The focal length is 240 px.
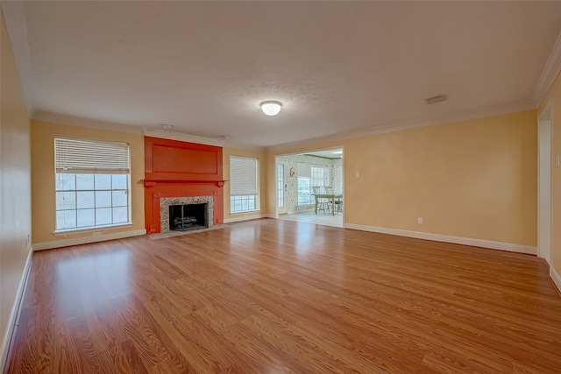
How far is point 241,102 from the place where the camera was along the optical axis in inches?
140

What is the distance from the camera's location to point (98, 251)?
3.95 m

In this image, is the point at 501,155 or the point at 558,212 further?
the point at 501,155

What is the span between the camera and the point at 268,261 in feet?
11.2

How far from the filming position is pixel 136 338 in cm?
171

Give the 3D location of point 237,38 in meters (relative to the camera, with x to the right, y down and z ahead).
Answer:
(-0.37, -1.28, 2.06)

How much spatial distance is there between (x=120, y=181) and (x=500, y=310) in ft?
20.0

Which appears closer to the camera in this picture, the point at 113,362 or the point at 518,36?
the point at 113,362

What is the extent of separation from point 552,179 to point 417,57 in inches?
84.8

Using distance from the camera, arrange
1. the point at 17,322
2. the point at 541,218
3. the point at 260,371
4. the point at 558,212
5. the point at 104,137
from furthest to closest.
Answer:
the point at 104,137 > the point at 541,218 > the point at 558,212 > the point at 17,322 > the point at 260,371

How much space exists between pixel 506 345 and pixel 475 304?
0.59 metres

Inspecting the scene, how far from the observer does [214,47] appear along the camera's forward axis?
86.2 inches

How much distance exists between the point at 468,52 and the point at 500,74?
33.5 inches

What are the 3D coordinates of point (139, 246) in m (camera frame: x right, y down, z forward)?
(-2.51, 1.06, 4.26)

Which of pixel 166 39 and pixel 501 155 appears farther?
pixel 501 155

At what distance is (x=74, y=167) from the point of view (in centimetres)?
439

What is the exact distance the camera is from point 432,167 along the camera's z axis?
4.56m

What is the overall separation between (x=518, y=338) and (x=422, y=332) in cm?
64

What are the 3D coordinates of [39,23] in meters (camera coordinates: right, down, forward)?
(-1.87, -1.27, 1.86)

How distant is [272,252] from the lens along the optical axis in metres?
3.83

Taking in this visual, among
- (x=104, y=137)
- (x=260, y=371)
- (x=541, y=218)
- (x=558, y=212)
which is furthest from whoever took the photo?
(x=104, y=137)

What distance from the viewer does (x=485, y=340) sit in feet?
5.47

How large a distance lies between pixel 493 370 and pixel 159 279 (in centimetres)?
298
